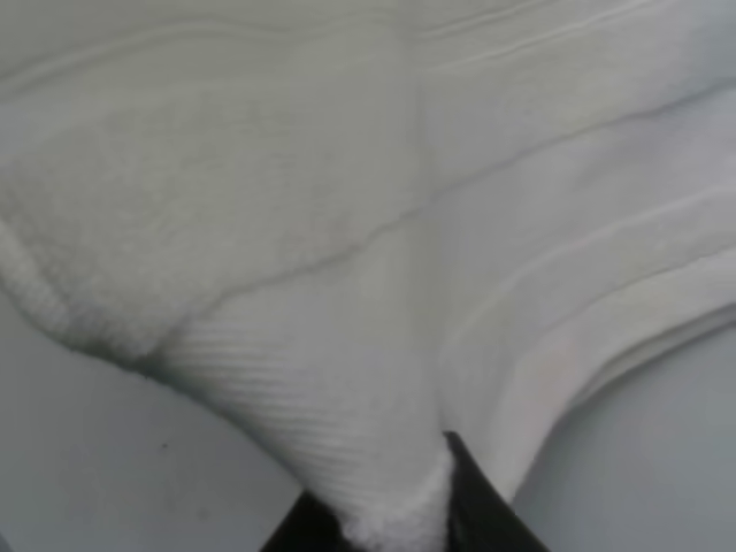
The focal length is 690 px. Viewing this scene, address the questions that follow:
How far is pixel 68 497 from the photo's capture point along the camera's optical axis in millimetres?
235

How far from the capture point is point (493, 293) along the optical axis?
213 mm

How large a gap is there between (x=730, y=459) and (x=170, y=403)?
188 millimetres

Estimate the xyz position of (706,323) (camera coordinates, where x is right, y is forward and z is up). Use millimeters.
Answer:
(105, 216, -13)

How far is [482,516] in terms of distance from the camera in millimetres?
88

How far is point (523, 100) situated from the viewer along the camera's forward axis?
21.3 cm

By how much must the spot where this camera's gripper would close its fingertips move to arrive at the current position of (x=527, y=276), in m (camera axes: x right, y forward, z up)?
(0.045, 0.095, 0.032)

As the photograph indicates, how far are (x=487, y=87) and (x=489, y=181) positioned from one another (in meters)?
0.028

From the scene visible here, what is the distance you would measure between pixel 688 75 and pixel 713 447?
0.121 m

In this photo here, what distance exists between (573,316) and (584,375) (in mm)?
18

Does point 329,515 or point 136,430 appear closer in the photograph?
point 329,515

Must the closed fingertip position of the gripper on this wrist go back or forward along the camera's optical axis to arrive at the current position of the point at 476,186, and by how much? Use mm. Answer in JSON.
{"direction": "forward", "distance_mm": 92}

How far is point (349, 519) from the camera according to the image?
0.296 ft

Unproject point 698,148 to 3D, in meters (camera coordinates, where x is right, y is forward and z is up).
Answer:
(0.102, 0.215, 0.041)

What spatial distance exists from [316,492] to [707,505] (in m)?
0.196

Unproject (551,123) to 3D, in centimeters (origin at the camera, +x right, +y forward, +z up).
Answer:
(5.7, 21.3, 4.8)

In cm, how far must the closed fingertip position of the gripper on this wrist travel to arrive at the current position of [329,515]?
3.2

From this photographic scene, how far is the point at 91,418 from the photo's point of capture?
0.755 ft

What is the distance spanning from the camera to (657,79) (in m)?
0.213

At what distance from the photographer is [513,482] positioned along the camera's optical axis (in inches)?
8.49

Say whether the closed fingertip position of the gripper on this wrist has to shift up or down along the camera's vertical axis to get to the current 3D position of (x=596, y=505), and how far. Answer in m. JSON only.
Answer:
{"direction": "down", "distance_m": 0.045}

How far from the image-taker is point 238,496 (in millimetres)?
234

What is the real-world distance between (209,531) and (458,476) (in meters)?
0.163

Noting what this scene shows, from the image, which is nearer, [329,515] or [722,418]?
[329,515]
